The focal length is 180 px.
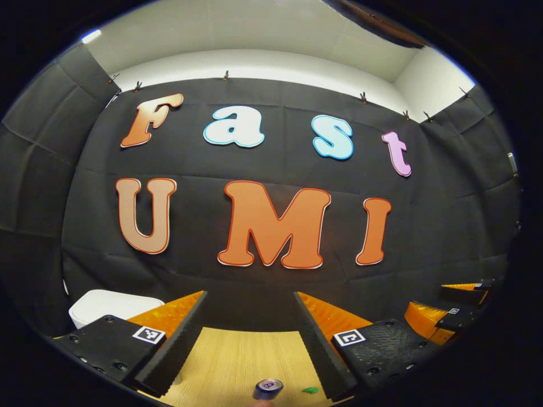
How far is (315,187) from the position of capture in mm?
676

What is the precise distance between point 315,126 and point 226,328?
1129 millimetres

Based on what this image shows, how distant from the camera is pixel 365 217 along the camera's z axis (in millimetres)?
683

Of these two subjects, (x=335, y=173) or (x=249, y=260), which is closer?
(x=249, y=260)

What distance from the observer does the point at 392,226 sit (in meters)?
0.70

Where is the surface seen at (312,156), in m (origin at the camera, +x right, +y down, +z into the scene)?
(0.170, -0.214, 0.703)

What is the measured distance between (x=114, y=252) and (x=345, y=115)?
1375 mm

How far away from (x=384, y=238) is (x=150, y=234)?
1.01m

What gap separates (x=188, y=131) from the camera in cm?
70.1

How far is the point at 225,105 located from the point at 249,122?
194 millimetres

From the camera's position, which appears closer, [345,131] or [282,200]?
[282,200]

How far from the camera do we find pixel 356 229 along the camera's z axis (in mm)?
669

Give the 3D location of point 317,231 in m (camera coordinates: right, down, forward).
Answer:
(0.164, 0.112, 0.628)

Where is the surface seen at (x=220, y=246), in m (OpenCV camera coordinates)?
(-0.184, 0.177, 0.623)

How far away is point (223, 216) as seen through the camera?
62.8 centimetres

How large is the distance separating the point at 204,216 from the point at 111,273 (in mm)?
602

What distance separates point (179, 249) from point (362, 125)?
3.530ft

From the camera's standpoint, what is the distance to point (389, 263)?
680mm

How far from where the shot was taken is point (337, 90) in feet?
2.94

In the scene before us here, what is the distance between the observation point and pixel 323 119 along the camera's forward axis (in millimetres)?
757
